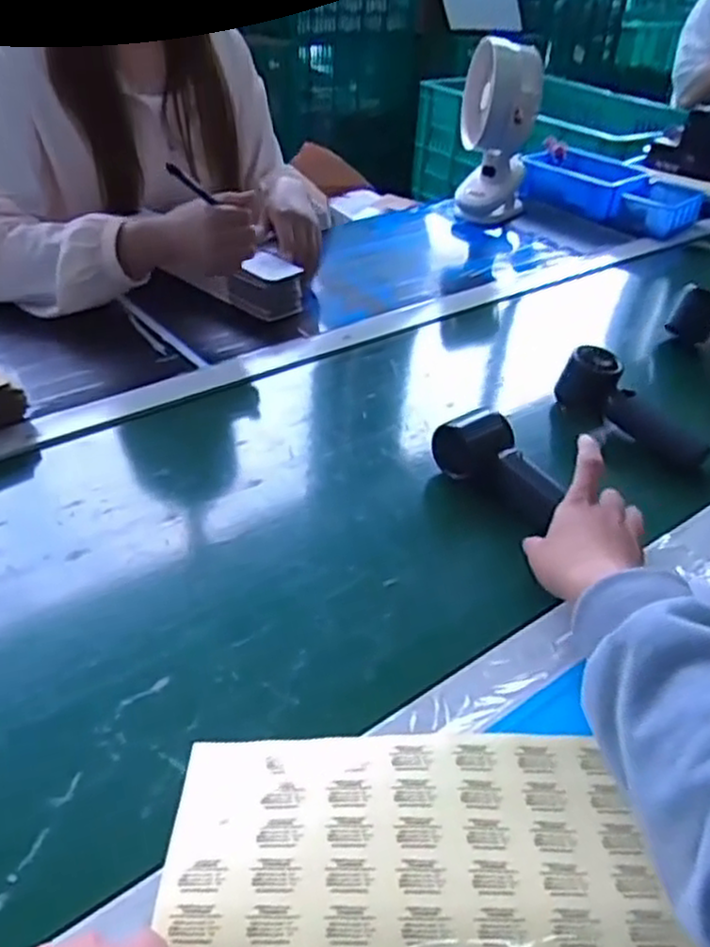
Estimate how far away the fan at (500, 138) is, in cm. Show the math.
Edges: (512, 41), (478, 224)
True size ~ 30.0 cm
Apparent size = sqrt((512 - 478)**2 + (224 - 41)**2) = 186 px
Focal length ~ 740 px
Distance from the camera = focal length * true size / apparent size = 740 * 30.0 / 186 = 119.4 cm
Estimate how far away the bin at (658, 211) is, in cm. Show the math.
Edges: (616, 212), (701, 212)
True size ~ 14.3 cm
Apparent size = 701 - 616 = 85 px
Distance from the camera = focal length * true size / apparent size = 740 * 14.3 / 85 = 124.5 cm
